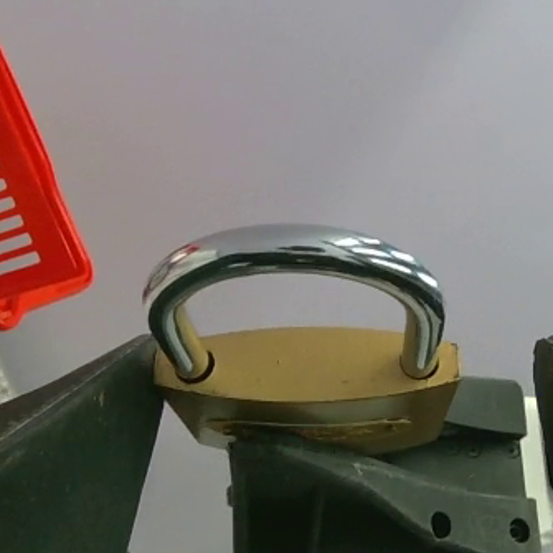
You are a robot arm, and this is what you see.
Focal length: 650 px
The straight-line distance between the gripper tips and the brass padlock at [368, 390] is 0.011 m.
